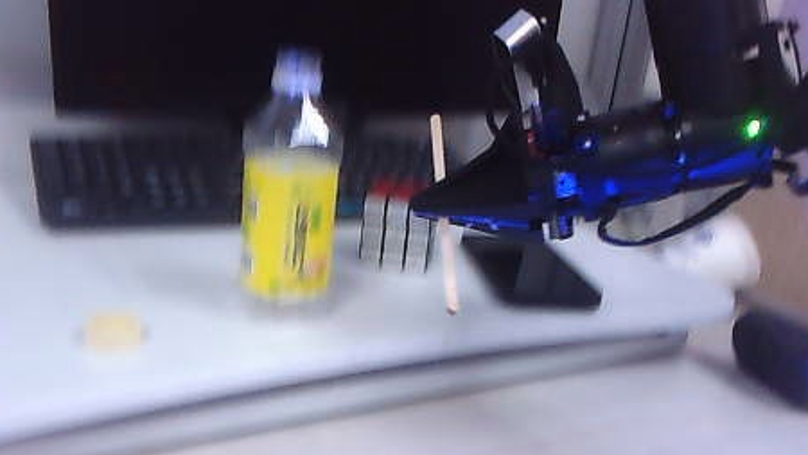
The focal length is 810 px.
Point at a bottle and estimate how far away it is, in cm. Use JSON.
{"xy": [293, 144], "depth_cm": 51.5}
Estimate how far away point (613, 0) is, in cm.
114.6
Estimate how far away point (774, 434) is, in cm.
60.1
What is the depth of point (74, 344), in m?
0.50
